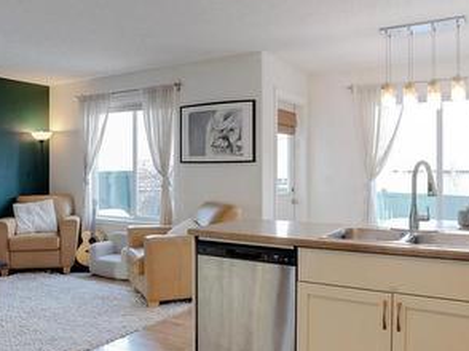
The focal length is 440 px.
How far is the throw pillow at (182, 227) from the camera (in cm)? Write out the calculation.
Opposite edges: (168, 235), (195, 220)
Physical span ≈ 33.1 cm
Span in pixels = sqrt((195 - 168)^2 + (235 - 220)^2) = 31 px
Distance = focal length * physical span / span in pixels = 440 * 33.1 / 31 = 469.8 cm
